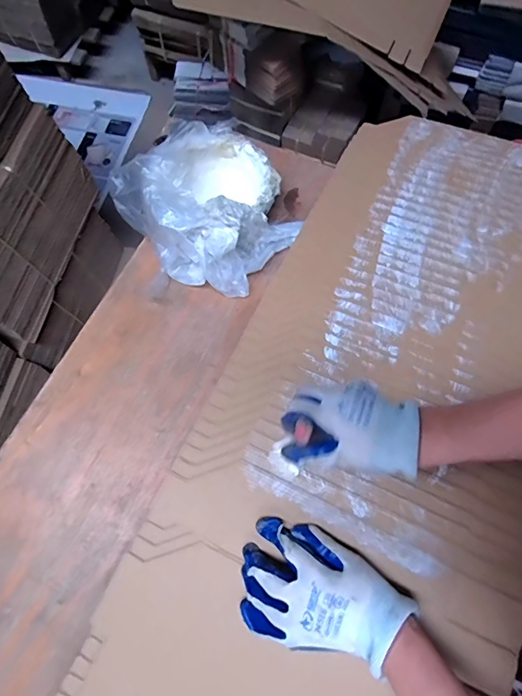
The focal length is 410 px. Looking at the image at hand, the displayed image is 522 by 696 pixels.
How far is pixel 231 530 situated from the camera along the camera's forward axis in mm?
470

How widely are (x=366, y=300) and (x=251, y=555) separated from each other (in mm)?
366

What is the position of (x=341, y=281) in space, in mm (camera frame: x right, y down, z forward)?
(119, -99, 603)

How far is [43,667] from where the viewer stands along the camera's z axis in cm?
50.8

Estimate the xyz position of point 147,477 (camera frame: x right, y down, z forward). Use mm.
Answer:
(-159, 182, 570)

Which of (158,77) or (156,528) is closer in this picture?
(156,528)

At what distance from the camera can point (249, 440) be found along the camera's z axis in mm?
506

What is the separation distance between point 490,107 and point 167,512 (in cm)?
178.0

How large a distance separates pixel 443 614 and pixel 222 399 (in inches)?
13.42

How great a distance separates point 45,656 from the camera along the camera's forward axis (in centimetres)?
51.0

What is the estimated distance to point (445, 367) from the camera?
21.14 inches

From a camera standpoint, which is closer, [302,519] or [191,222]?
[302,519]

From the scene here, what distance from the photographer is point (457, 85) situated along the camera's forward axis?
146.3 cm

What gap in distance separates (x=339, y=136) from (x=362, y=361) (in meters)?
0.938

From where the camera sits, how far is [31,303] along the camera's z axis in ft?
3.361

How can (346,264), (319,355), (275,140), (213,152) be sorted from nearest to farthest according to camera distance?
(319,355), (346,264), (213,152), (275,140)

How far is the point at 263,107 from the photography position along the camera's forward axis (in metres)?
1.158

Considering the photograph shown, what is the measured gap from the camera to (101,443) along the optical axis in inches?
23.15

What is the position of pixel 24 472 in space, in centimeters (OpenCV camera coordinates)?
(-33.8, 17.8, 58.3)

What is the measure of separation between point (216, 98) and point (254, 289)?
3.151ft

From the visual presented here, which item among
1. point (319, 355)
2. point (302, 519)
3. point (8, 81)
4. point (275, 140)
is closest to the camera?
point (302, 519)

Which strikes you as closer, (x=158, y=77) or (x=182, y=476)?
(x=182, y=476)

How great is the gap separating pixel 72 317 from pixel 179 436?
0.807 metres
